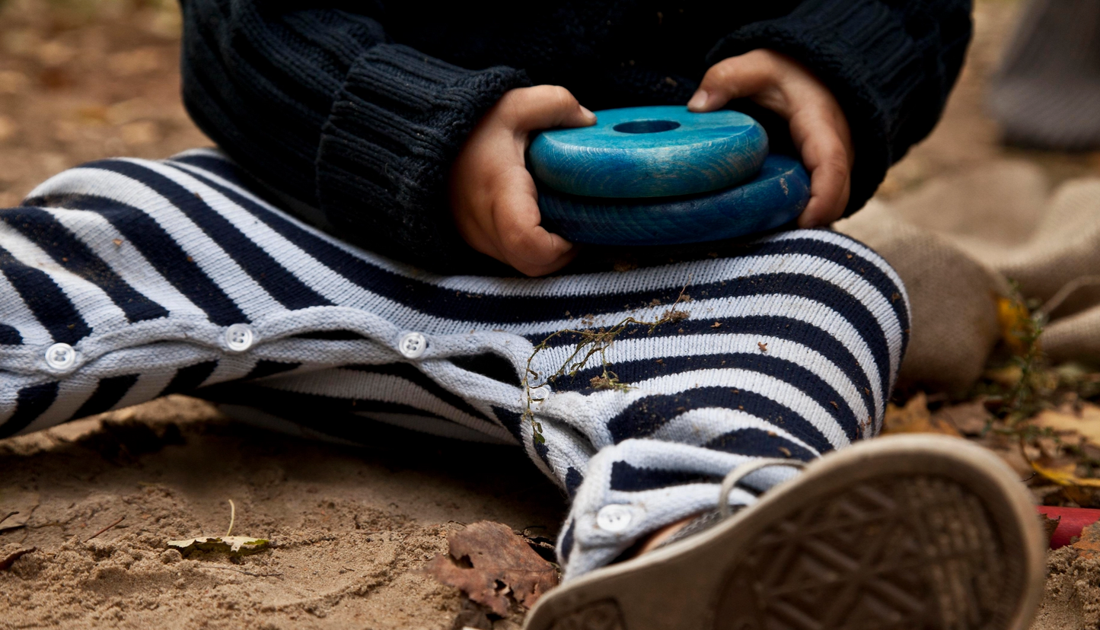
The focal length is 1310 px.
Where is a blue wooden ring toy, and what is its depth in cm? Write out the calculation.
Position in the image: (682, 212)
Edges: (546, 227), (808, 197)
Apparent size = √((808 − 546)² + (227 − 197)²) = 264 px
Actual size ≈ 8.7 cm
Depth = focal length × actual size ÷ apparent size = 1310 × 8.7 ÷ 264 = 43.2 cm
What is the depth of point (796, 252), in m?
0.438
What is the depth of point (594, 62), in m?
0.499
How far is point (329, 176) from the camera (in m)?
0.475
